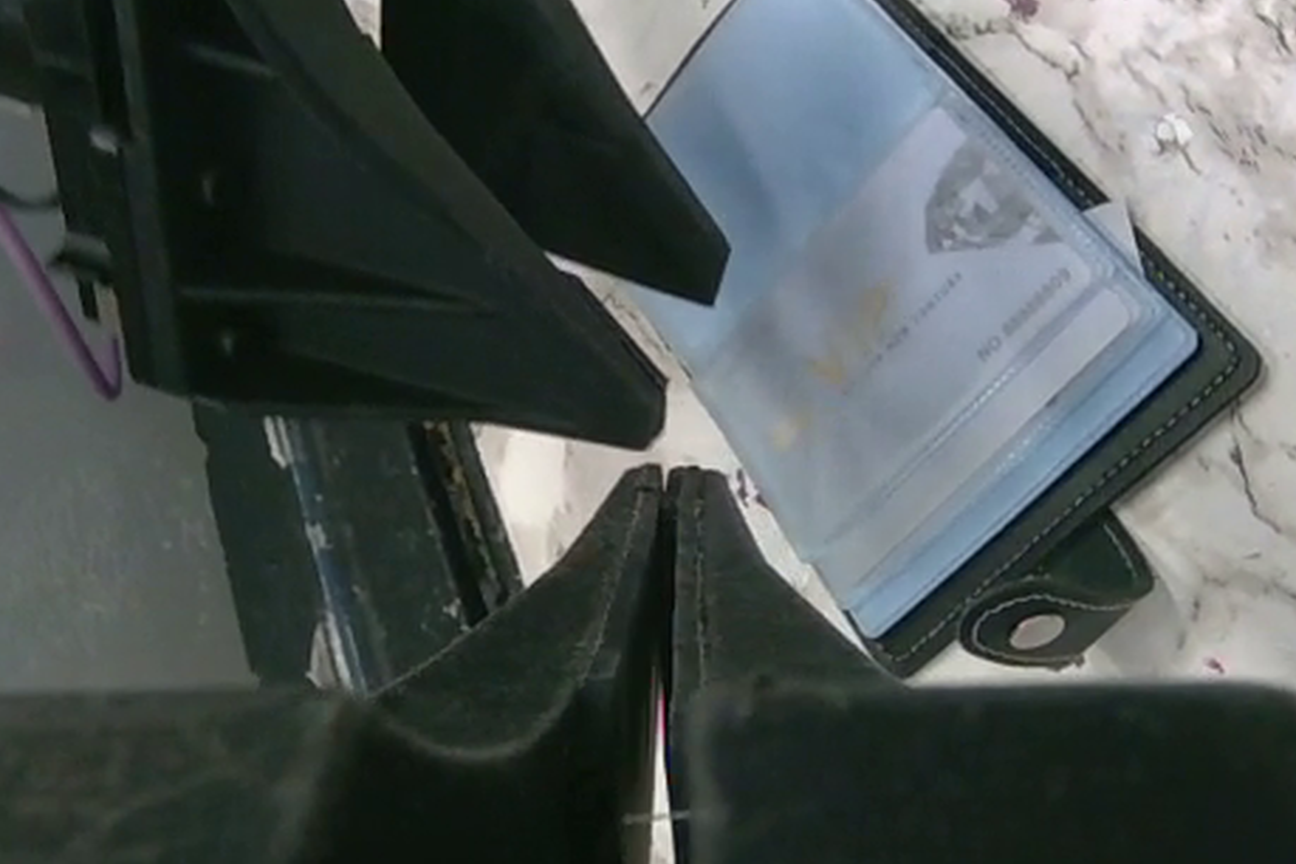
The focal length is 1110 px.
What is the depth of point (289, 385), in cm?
18.6
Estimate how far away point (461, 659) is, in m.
0.085
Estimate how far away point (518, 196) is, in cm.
22.7
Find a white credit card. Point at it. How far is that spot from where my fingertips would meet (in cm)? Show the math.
Where the fingertips would meet: pixel (676, 492), depth ~ 14.9 cm
White credit card: pixel (927, 309), depth ~ 23.5 cm
Ahead = object depth - fingertip depth = 23.5 - 14.9 = 8.6 cm
Right of the fingertips ~ 5.0 cm
Down from the fingertips ~ -2.7 cm
Distance = sqrt(ahead**2 + right**2 + down**2) = sqrt(8.6**2 + 5.0**2 + (-2.7)**2) = 10.3 cm
